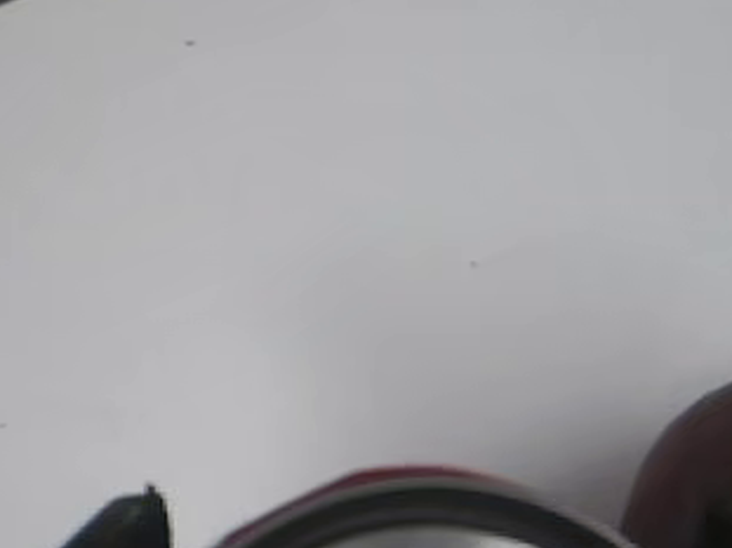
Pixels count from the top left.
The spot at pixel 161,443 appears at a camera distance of 25.4 cm.
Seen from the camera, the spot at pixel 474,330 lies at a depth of 25.8 cm.
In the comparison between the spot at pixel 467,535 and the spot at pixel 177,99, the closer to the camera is the spot at pixel 467,535.
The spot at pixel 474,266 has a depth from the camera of 26.2 cm.
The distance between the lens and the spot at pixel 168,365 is 25.8 cm.
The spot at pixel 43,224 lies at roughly 26.9 cm from the camera.
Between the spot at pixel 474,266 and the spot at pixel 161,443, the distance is 8.0 cm.
